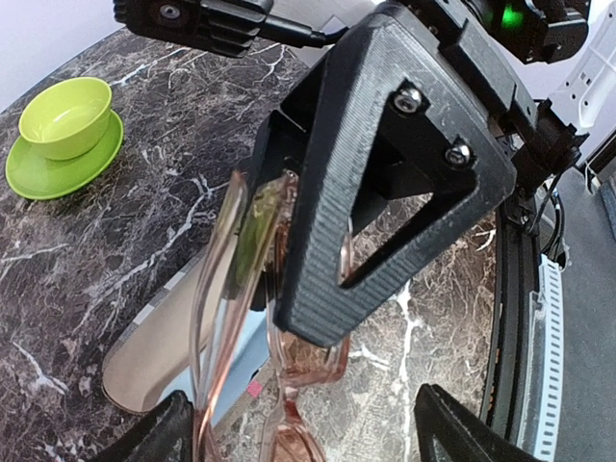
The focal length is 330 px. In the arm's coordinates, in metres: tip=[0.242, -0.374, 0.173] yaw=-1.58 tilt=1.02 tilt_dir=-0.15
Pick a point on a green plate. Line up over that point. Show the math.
Green plate: at (39, 178)
Spot straight below the gripper: (260, 418)
Offset right in the picture ~ -0.259 m
Offset up in the picture ~ 0.198 m
Picture right, in the arm's axes = (cos(yaw), sin(yaw)) = (cos(-1.58), sin(-1.58)) = (-0.009, -1.000)
Picture up, in the arm's axes = (-sin(yaw), cos(yaw)) = (1.000, -0.009)
Move = offset right * picture right + offset up * picture up = -0.259 * (-0.009, -1.000) + 0.198 * (1.000, -0.009) = (0.200, 0.257) m
New position = tip + move = (0.242, -0.374) + (0.200, 0.257) = (0.442, -0.117) m
Distance to move = sqrt(0.200**2 + 0.257**2) = 0.326 m
Lined up before the move (within 0.02 m)? 0.326 >= 0.02, so no
